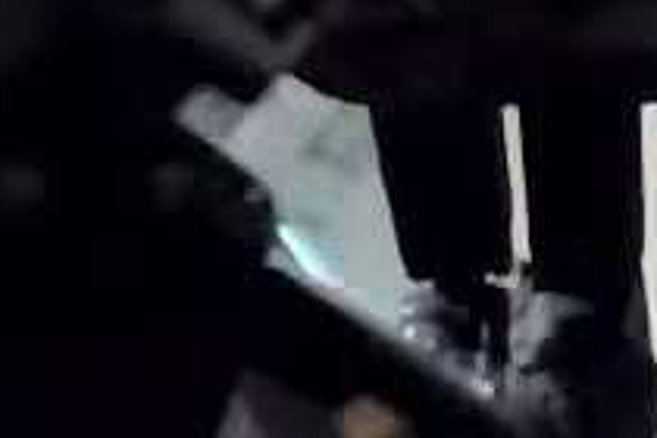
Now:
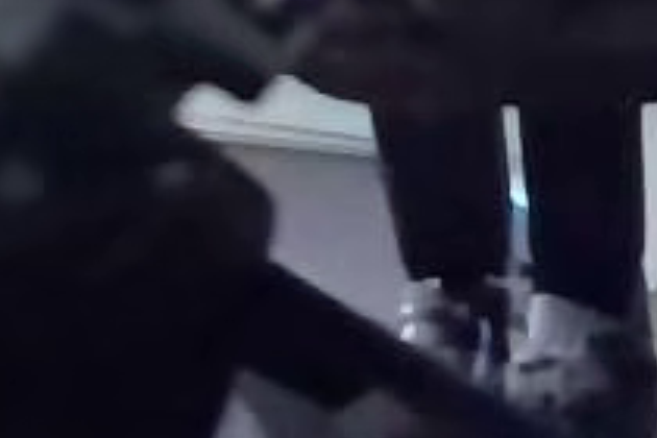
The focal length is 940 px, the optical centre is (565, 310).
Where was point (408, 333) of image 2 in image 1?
on the gripper
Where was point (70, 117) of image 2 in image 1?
on the gripper
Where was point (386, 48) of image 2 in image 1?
on the gripper
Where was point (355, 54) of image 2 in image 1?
on the gripper
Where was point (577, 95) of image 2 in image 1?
on the gripper
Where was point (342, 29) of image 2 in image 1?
on the gripper
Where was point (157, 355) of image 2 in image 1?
on the gripper
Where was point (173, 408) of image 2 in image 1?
on the gripper
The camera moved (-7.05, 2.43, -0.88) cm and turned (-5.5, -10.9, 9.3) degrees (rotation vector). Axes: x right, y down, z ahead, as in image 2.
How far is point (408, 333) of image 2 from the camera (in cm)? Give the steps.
In image 1: it moves with the camera, so can't triangulate
Depth ≈ 13.3 cm
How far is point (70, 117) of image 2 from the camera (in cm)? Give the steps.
In image 1: it moves with the camera, so can't triangulate
Depth ≈ 5.4 cm
